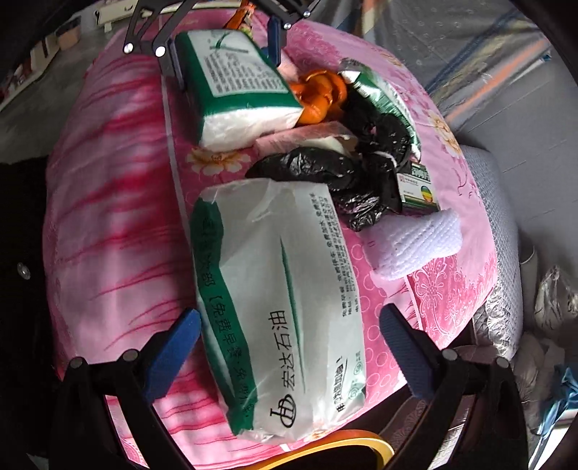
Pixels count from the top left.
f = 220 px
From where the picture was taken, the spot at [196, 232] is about 12.5 centimeters away.
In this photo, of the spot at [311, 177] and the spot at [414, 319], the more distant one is the spot at [414, 319].
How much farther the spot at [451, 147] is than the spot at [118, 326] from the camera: 24.2 centimeters.
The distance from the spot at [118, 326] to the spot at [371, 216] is 22.4 centimeters.
